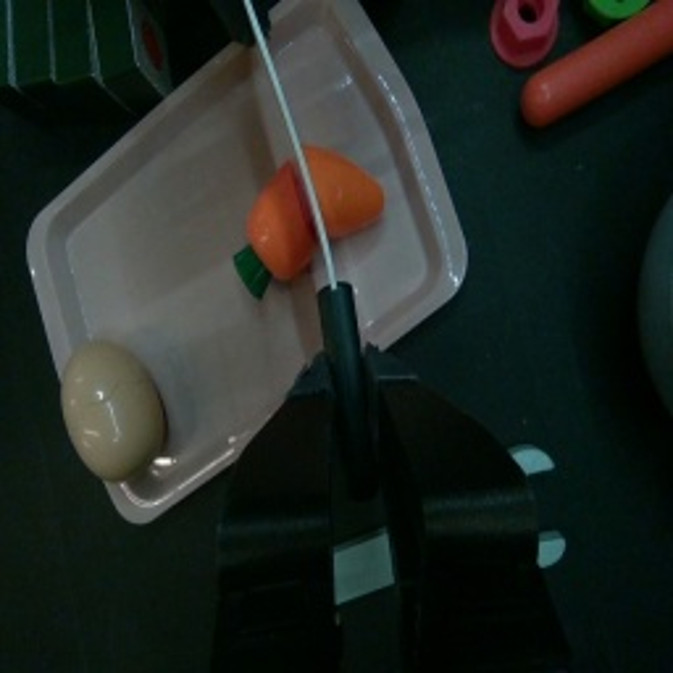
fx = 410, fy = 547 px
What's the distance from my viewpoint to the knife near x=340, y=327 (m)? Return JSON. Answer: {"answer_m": 0.126}
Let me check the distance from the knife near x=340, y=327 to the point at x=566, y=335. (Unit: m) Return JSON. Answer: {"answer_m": 0.139}
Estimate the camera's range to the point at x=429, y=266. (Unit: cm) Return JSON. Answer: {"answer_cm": 21.1}
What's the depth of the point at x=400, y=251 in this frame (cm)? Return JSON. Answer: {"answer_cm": 21.5}
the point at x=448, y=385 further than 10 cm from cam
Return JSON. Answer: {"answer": true}
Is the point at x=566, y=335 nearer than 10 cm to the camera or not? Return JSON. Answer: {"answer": false}
